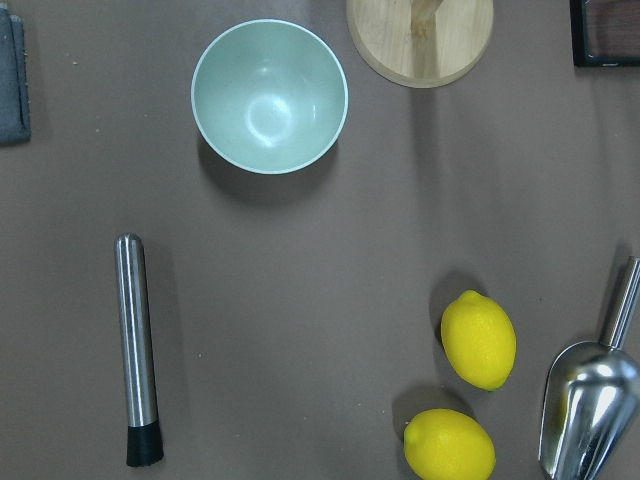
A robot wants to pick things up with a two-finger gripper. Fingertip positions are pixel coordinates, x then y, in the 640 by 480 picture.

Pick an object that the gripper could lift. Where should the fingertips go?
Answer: [[463, 386], [493, 294]]

